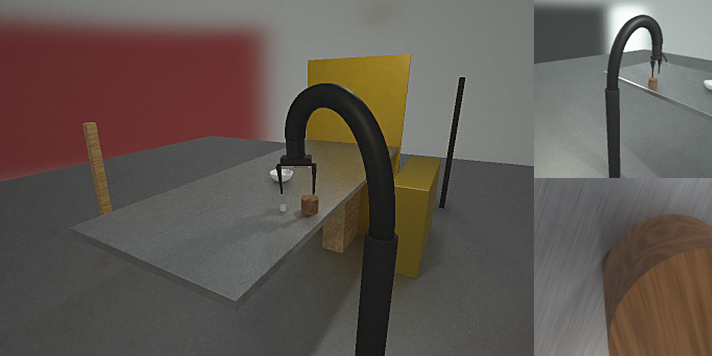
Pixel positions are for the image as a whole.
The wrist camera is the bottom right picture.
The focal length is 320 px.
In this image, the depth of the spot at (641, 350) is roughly 10.4 cm.
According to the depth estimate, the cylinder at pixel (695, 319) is 10.2 cm from the camera.
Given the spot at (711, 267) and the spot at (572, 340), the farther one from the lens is the spot at (572, 340).
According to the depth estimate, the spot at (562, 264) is 14.5 cm from the camera.
